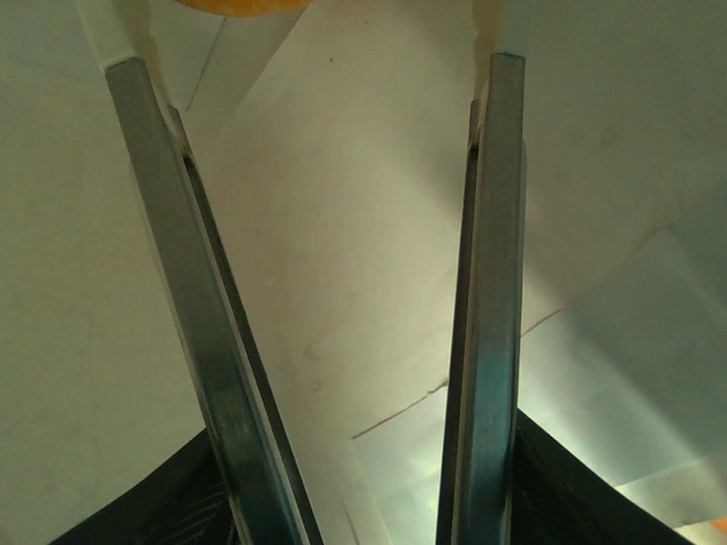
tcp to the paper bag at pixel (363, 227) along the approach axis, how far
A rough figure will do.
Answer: I'd say 13 cm.
